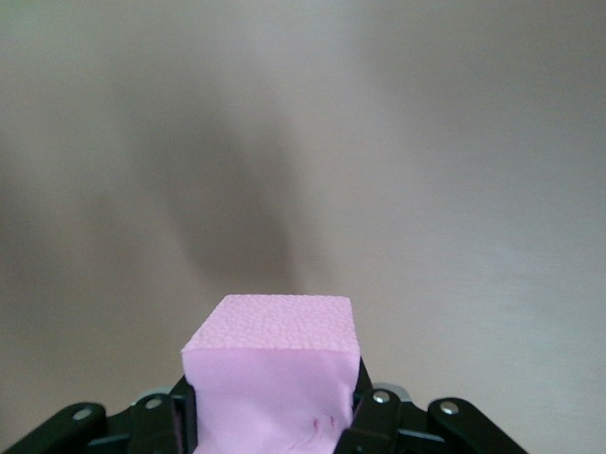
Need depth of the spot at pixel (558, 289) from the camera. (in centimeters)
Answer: roughly 24.9 centimeters
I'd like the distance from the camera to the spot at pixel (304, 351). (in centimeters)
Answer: roughly 11.2 centimeters
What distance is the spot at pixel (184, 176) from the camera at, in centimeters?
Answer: roughly 29.5 centimeters
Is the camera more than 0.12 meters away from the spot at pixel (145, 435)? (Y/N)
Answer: N
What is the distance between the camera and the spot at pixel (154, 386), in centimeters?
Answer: roughly 30.5 centimeters
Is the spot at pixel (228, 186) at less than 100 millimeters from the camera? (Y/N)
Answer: N
